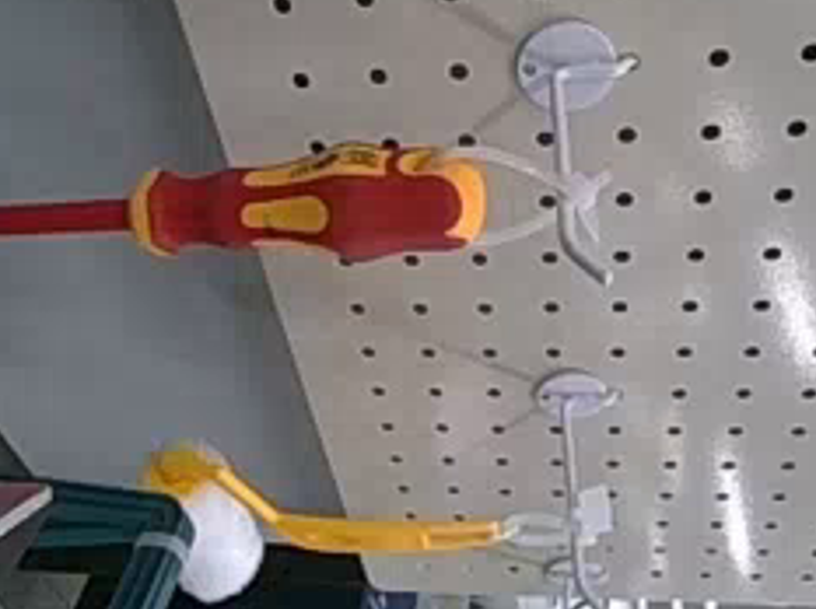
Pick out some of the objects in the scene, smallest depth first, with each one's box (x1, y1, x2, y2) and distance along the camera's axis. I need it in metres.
white pegboard hook: [515, 21, 641, 287]; 0.254 m
yellow brush: [144, 444, 515, 553]; 0.308 m

